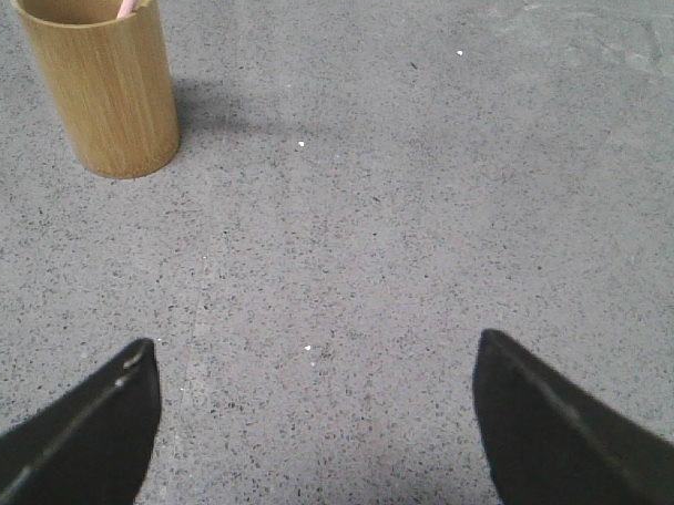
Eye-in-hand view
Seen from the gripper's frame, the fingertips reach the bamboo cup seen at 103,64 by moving 0.131 m left, 0.046 m up and 0.242 m forward.
